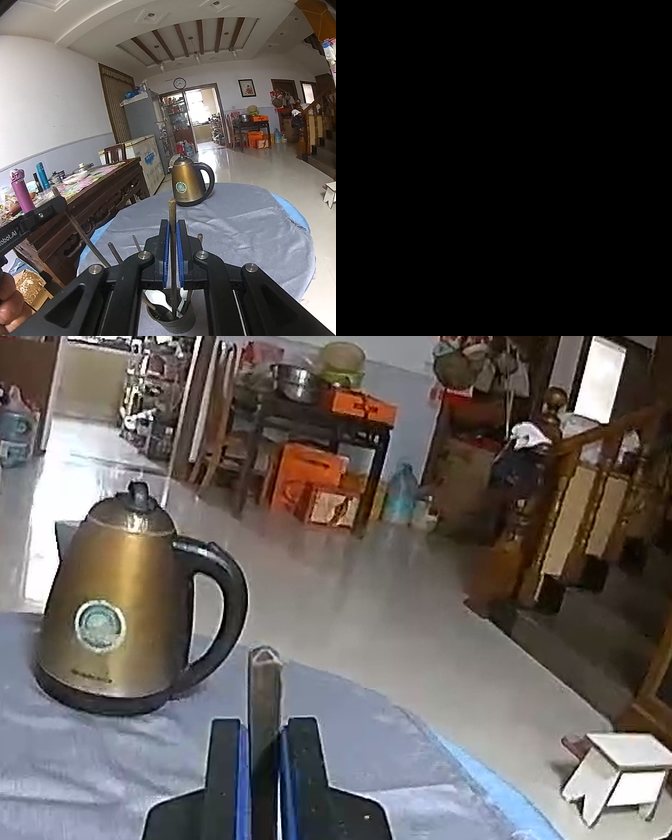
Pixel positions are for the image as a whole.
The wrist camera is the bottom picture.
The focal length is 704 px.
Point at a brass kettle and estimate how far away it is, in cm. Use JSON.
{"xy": [128, 615], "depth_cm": 68.9}
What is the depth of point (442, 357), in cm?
505.6
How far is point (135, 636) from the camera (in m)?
0.695
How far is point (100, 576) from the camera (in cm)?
68.4
